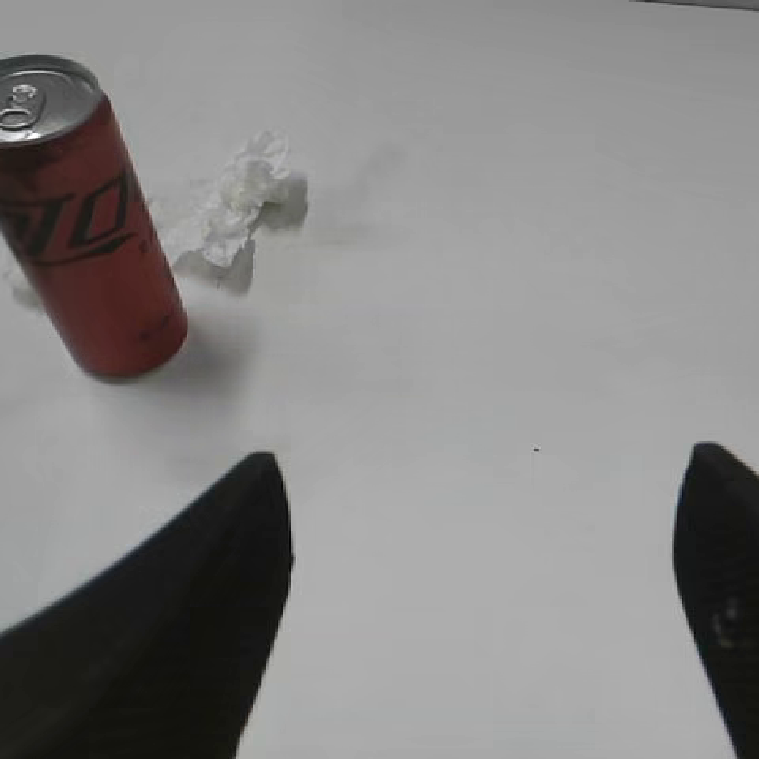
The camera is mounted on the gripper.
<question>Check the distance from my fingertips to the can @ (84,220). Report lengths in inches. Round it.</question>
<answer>10 in</answer>
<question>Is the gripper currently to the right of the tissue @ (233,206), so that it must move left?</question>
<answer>yep</answer>
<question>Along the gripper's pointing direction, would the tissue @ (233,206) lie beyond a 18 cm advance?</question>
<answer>yep</answer>
